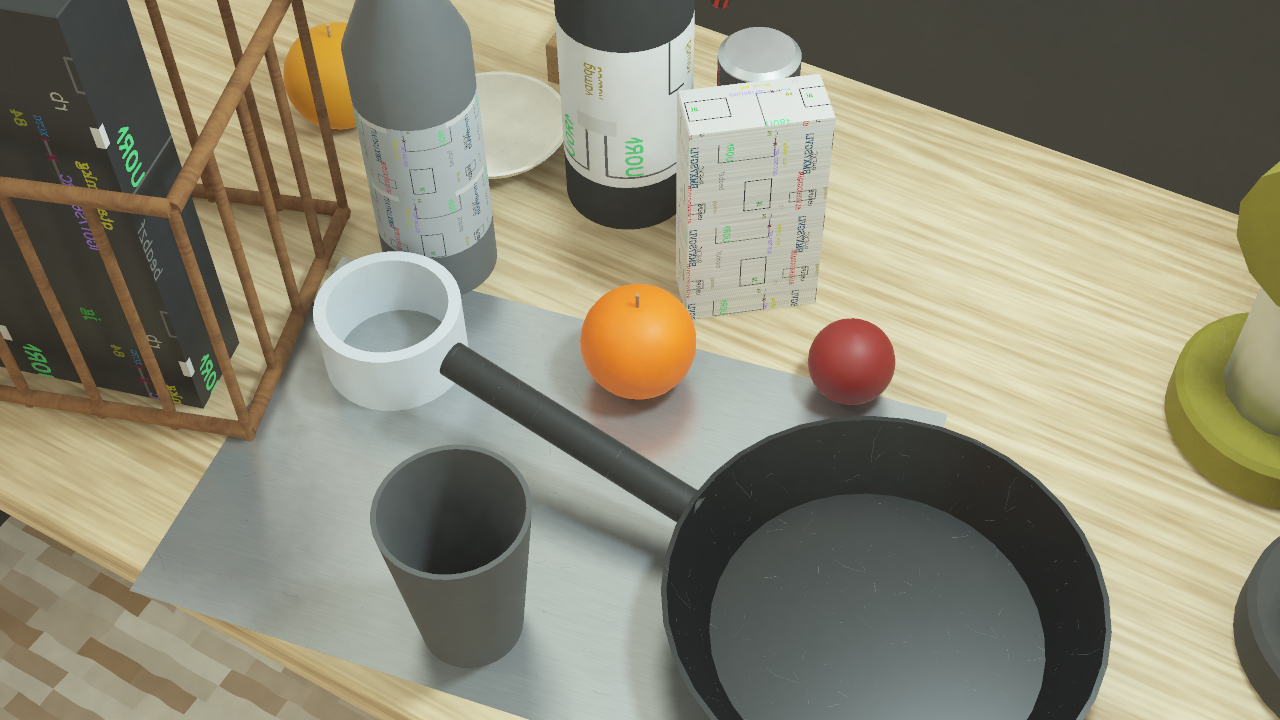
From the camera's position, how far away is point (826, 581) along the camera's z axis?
35.47 inches

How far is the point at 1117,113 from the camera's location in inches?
51.72

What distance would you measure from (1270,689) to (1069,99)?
2.063 ft

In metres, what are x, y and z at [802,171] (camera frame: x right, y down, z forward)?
(0.097, -0.113, 0.942)

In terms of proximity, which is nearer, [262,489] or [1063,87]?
[262,489]

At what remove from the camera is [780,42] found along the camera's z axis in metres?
1.001

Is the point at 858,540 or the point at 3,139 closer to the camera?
the point at 3,139

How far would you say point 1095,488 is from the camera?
0.944 metres

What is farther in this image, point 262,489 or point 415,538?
point 262,489

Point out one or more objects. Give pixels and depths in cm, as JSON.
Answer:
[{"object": "pan", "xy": [856, 569], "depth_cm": 90.6}, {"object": "box", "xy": [751, 194], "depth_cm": 95.0}]

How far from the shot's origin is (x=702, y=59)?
47.09 inches

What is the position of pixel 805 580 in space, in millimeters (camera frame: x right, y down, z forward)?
(95, 126, 902)

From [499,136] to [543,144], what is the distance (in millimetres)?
34

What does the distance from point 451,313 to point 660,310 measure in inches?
5.15

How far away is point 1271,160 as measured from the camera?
1269mm

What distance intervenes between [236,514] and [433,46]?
30.0 centimetres

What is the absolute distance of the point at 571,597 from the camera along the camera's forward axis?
2.957ft

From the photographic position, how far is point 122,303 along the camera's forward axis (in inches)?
34.98
